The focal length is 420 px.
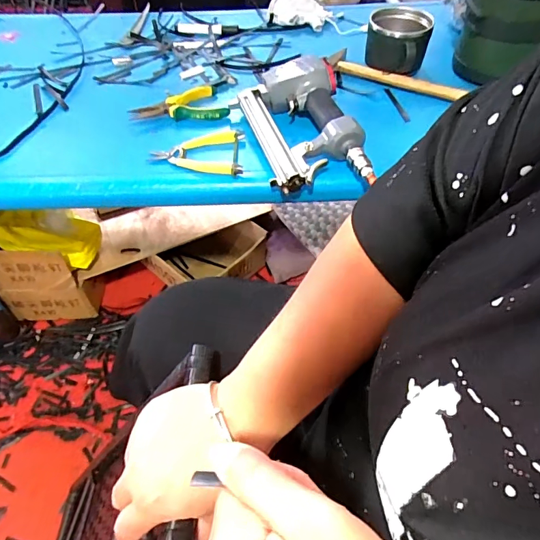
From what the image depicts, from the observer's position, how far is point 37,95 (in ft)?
2.32

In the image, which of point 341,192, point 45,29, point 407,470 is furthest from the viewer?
point 45,29

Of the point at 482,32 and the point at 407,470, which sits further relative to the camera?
the point at 482,32

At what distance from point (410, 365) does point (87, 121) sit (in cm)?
64.2

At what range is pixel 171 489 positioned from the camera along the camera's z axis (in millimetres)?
265

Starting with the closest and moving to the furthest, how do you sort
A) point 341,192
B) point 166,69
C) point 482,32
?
point 341,192
point 482,32
point 166,69

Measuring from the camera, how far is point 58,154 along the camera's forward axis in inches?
23.73

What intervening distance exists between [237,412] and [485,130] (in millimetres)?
234

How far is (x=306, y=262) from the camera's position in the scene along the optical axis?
1052 mm

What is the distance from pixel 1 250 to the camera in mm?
827

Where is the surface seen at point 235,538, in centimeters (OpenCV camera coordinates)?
(-1.4, 10.5, 16.6)

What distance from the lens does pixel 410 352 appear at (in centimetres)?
21.4

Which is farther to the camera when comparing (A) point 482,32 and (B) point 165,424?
(A) point 482,32

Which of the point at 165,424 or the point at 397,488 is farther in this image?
the point at 165,424

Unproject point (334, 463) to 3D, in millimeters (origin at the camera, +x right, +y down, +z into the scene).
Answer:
(48, 143, 316)

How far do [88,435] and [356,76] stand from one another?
863 millimetres

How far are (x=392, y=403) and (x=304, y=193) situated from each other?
0.40m

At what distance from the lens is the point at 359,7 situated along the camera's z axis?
36.20 inches

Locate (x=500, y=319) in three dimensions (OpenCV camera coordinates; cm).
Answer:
(9.6, 2.1, 17.7)

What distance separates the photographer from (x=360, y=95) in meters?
0.72

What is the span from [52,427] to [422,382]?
85.2 cm

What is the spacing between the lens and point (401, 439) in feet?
0.68

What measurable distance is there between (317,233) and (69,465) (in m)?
0.72
